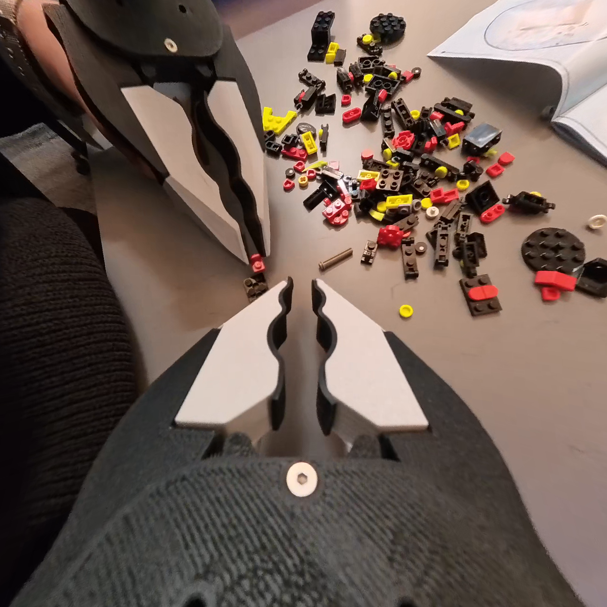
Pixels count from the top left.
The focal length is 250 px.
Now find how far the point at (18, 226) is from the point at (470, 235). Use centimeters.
30.5
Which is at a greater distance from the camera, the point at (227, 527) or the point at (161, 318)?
point at (161, 318)
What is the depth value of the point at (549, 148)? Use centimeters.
17.8
